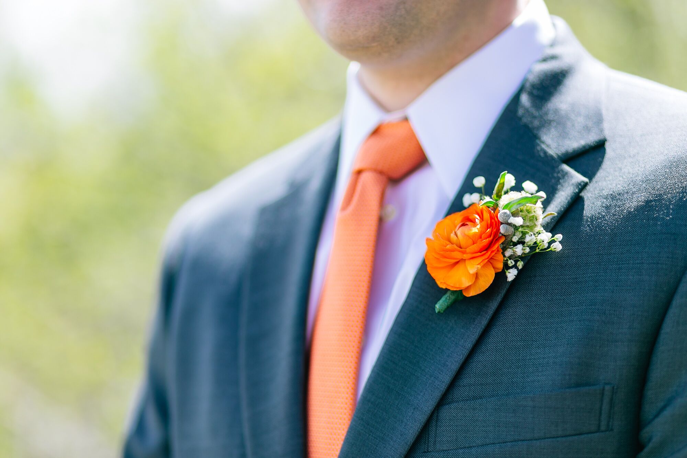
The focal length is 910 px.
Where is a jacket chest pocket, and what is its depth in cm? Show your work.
Position in the image: (520, 417)
Edge pixels: (427, 431), (611, 405)
Apparent size = √((611 - 427)² + (431 - 405)²) = 186 px
Real size ≈ 9.9 cm
Depth = focal length × real size / apparent size = 910 × 9.9 / 186 = 48.4 cm
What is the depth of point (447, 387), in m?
0.495
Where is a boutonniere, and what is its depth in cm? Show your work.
Position in the image: (487, 238)
Edge pixels: (434, 306), (542, 192)
Apparent size = √((542 - 434)² + (306 - 192)²) = 157 px
Real size ≈ 8.6 cm
Depth = focal length × real size / apparent size = 910 × 8.6 / 157 = 49.8 cm
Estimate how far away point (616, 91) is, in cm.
54.7
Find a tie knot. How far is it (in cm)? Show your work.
Position in the image: (390, 151)
Edge pixels: (353, 165), (418, 142)
Apparent size = √((418 - 353)² + (165 - 142)²) = 69 px
Real size ≈ 4.4 cm
Depth = focal length × real size / apparent size = 910 × 4.4 / 69 = 58.0 cm
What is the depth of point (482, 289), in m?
0.489
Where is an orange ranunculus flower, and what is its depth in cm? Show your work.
Position in the image: (465, 250)
Edge pixels: (450, 289), (483, 207)
Apparent size = √((483 - 450)² + (289 - 207)²) = 88 px
Real size ≈ 4.8 cm
Depth = focal length × real size / apparent size = 910 × 4.8 / 88 = 49.6 cm
